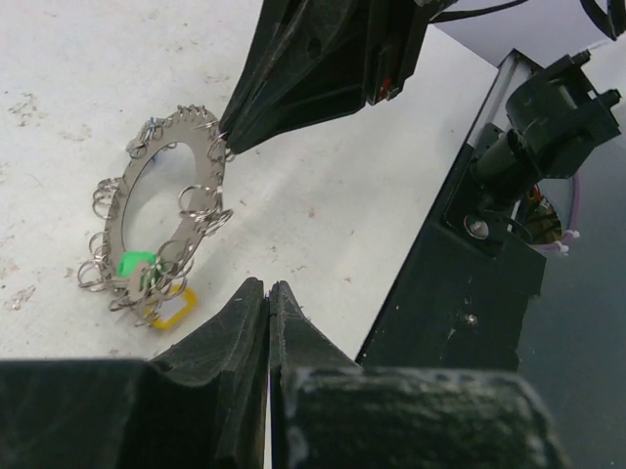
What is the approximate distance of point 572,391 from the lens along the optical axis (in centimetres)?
40.8

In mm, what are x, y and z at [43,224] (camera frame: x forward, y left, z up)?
(305, 204, 8)

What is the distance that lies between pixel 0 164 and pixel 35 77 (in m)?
0.099

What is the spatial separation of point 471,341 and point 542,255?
15.8 centimetres

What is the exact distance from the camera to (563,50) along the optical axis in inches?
26.24

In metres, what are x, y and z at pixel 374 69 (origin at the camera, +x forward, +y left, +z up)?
(0.209, -0.029, 0.080)

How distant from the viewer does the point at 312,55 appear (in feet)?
0.616

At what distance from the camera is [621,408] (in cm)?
42.0

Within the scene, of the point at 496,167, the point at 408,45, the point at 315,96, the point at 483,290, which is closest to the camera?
the point at 408,45

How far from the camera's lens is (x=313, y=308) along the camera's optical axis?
0.354m

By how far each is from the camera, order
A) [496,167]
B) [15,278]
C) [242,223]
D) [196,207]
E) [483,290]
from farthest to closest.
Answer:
1. [496,167]
2. [483,290]
3. [242,223]
4. [15,278]
5. [196,207]

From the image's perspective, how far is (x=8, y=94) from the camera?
0.346m

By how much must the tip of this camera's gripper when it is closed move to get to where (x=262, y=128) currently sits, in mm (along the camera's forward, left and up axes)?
(80, 12, 76)

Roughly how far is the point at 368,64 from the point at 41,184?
27.0cm

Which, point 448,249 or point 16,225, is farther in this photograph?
point 448,249

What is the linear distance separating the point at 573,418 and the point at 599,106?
0.274 meters

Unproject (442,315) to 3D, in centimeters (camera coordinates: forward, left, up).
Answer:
(39.6, -11.8, -7.4)

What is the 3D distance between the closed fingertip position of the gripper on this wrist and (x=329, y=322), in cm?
21.3

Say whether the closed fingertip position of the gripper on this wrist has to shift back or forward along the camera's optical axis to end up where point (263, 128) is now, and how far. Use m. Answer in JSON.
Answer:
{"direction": "forward", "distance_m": 0.080}

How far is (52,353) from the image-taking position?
0.268 meters

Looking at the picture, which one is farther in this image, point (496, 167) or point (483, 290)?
point (496, 167)

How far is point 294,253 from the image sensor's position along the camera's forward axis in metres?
0.372

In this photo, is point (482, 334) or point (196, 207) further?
point (482, 334)

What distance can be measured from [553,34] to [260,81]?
2.079ft

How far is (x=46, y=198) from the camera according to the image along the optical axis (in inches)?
12.41

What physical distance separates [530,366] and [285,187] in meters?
0.284

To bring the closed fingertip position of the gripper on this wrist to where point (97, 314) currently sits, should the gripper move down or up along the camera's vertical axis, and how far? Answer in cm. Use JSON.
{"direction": "down", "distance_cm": 3.8}
